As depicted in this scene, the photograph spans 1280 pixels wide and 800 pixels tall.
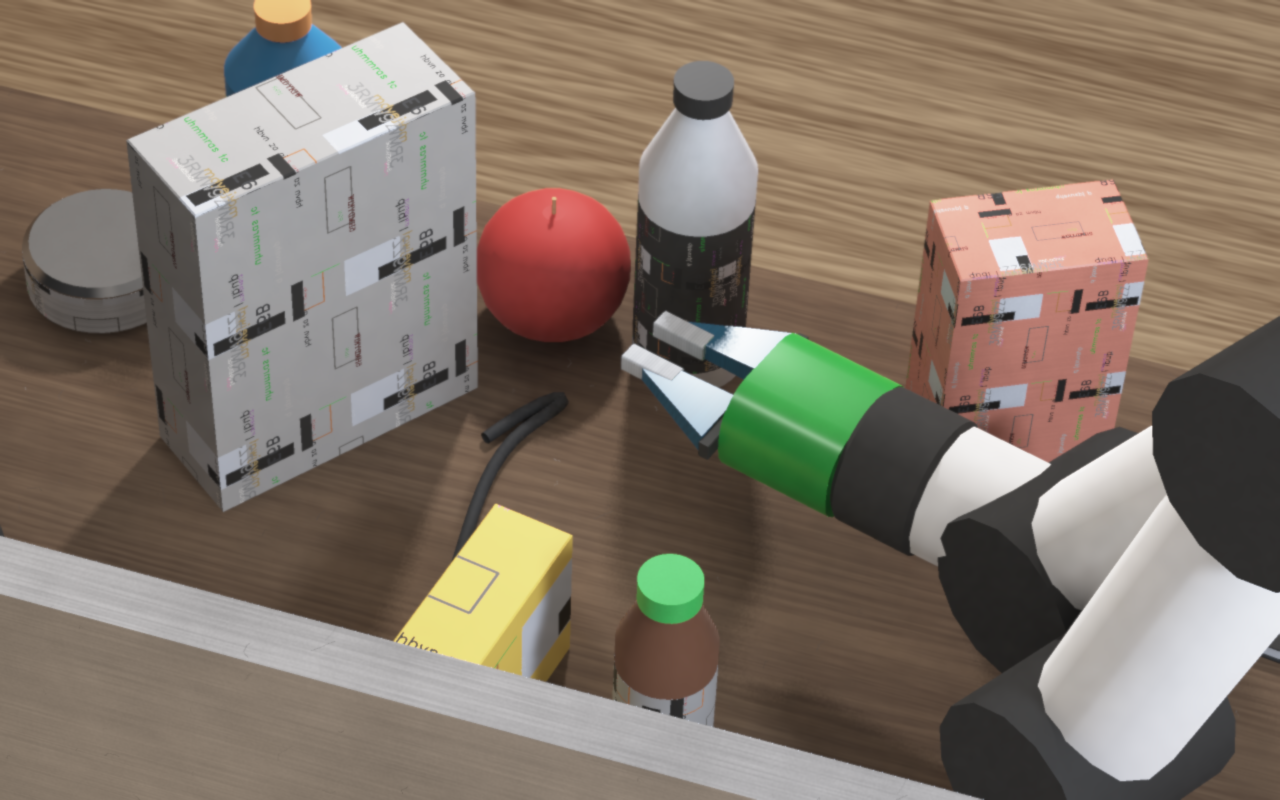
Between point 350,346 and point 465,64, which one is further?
point 465,64

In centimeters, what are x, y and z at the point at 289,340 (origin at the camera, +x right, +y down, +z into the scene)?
(-17.4, -2.9, 158.8)

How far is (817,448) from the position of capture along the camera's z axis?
1505mm

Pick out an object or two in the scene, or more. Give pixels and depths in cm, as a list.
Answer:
- box [309,262]: 156.1 cm

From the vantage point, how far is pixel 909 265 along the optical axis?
295.1 centimetres

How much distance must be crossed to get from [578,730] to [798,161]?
7.163 feet

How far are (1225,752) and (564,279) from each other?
45.9cm

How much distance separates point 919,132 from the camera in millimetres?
3078

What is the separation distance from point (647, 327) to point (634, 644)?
280 mm

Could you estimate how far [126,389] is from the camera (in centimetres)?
169.9

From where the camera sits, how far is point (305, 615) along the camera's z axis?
5.239 feet

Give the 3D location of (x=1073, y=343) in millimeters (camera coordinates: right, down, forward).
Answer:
(214, -28, 1584)

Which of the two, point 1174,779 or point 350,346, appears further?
point 350,346

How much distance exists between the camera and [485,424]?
1690mm

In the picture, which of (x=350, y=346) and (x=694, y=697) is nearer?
(x=694, y=697)

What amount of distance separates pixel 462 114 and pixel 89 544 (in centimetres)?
29.3

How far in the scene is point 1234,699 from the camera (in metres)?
1.578

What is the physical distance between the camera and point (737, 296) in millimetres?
1672
